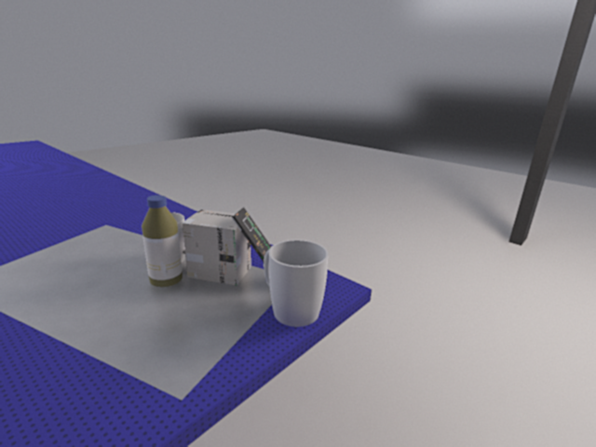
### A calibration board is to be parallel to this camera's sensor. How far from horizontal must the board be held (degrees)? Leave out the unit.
67

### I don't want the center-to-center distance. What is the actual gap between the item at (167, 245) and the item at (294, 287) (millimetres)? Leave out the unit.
162

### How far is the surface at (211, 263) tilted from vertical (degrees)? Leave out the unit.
0

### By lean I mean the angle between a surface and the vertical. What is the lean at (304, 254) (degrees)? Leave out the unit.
1

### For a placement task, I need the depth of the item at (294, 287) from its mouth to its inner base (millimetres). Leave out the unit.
104

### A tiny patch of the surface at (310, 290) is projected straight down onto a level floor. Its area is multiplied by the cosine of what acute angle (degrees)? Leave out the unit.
87

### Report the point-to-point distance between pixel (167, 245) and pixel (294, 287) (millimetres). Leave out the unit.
247

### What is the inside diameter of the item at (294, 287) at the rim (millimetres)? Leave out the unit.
84

